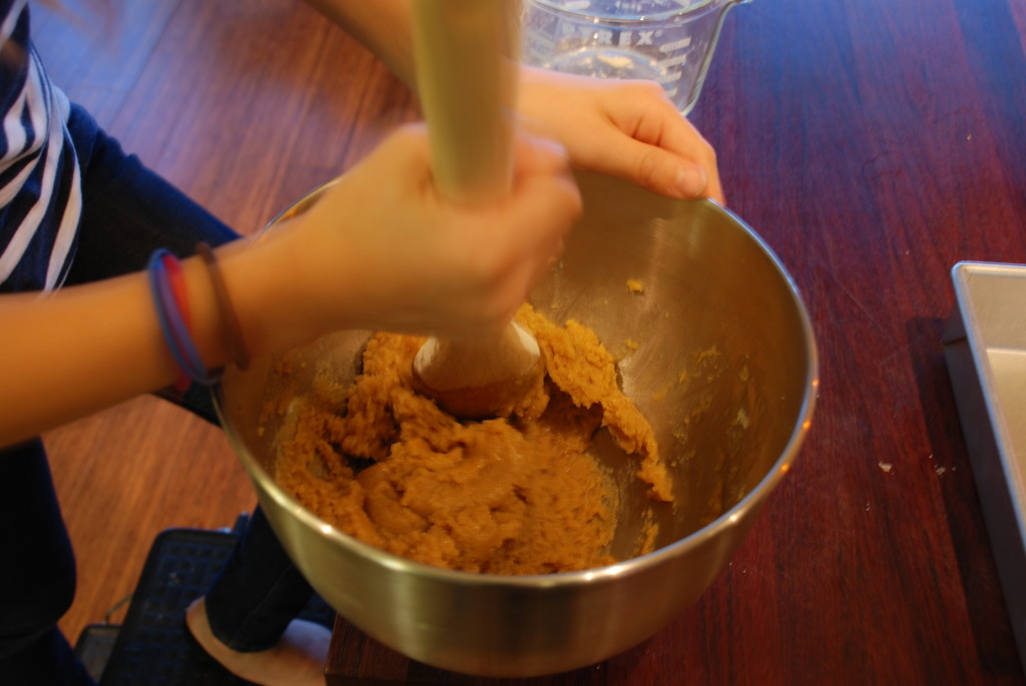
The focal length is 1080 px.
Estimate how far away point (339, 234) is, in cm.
40.2
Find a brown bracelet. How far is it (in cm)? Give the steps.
Location: (224, 308)
Endpoints: (204, 243), (244, 371)
Size in pixels = sqrt((244 - 204)**2 + (371 - 243)**2) = 134 px
Physical size ~ 5.0 cm
Distance from the camera = focal length * physical size / size in pixels = 1080 * 5.0 / 134 = 40.3 cm
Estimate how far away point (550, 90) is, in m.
0.541
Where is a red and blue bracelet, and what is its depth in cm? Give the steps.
Location: (182, 318)
Endpoints: (168, 250), (213, 384)
Size in pixels = sqrt((213 - 168)**2 + (384 - 250)**2) = 141 px
Physical size ~ 5.2 cm
Distance from the camera = focal length * physical size / size in pixels = 1080 * 5.2 / 141 = 39.8 cm
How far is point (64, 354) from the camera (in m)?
0.408
